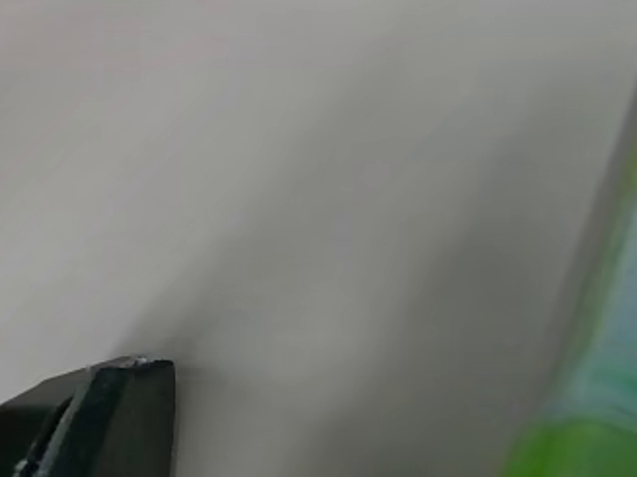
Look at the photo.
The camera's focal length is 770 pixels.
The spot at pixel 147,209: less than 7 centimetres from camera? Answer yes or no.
No.
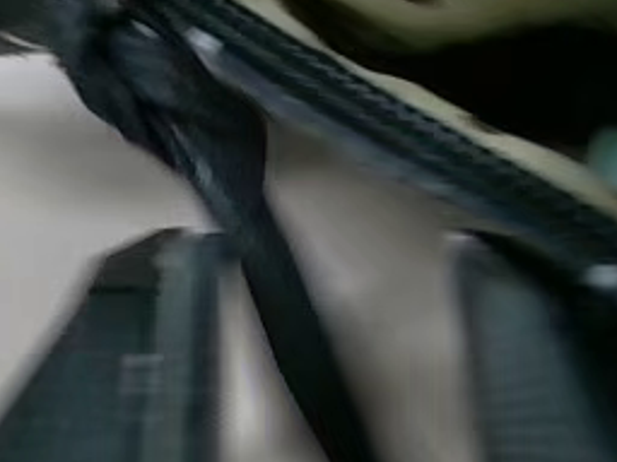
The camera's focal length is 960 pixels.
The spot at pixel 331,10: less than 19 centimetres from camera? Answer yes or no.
Yes.
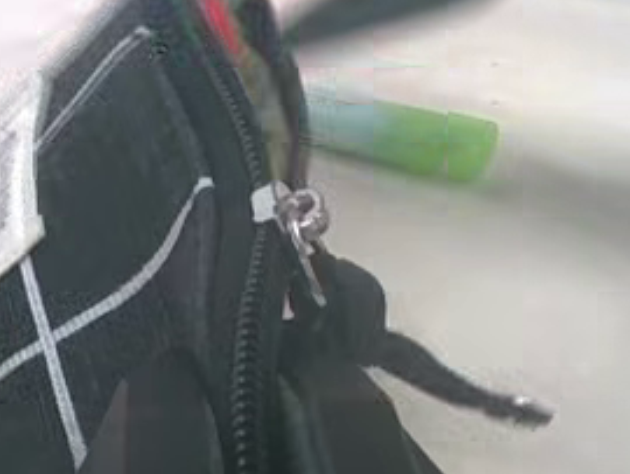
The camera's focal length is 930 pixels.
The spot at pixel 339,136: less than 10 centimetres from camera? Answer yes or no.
No.
